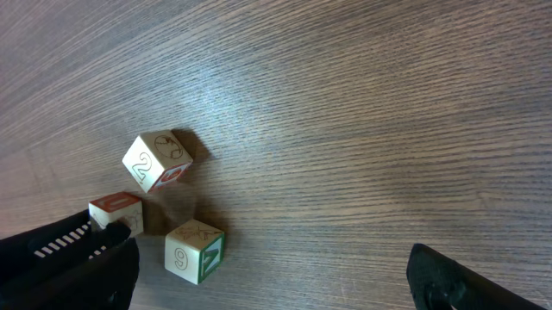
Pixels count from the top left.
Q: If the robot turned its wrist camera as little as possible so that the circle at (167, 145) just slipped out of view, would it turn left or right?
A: right
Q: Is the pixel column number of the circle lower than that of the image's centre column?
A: yes
